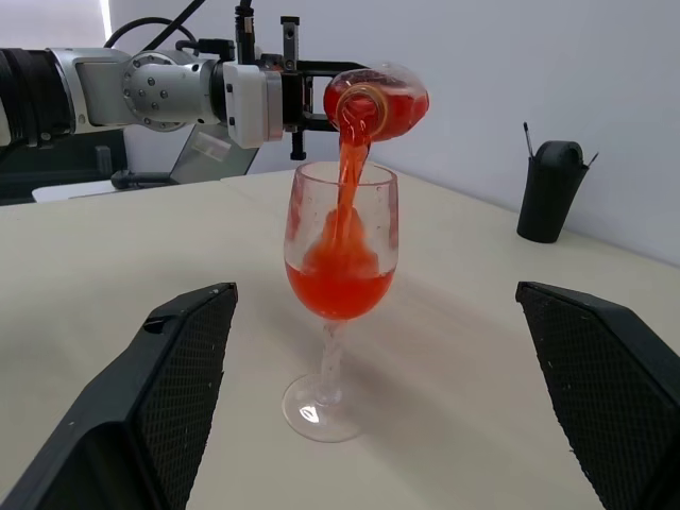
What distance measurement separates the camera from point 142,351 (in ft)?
0.223

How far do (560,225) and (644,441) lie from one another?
64.0 centimetres

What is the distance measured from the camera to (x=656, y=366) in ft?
0.209

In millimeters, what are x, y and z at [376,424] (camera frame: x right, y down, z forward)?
(31, 121, 298)

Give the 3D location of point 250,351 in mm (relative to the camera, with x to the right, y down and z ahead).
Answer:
(-71, 82, 358)

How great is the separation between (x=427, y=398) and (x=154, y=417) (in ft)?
0.962

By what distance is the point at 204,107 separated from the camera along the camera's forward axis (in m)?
0.303

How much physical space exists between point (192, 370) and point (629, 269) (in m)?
0.652

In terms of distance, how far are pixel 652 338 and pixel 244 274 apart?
43.2 cm

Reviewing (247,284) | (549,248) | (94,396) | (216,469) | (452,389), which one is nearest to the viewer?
(94,396)

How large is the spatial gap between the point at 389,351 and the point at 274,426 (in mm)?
126

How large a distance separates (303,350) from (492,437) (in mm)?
162

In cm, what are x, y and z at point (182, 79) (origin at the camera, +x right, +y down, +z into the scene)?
(-10.5, -12.2, 29.2)

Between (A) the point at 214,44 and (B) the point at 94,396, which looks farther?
(A) the point at 214,44

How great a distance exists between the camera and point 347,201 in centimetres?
23.3

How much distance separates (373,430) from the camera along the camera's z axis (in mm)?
292

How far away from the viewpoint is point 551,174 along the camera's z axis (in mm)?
591

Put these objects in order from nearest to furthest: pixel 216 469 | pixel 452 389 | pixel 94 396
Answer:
pixel 94 396 < pixel 216 469 < pixel 452 389

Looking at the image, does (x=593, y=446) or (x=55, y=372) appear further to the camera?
(x=55, y=372)

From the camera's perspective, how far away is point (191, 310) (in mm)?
79

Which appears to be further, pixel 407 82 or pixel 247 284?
pixel 247 284

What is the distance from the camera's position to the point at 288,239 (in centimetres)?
25.8

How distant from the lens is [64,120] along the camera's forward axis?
0.310 metres
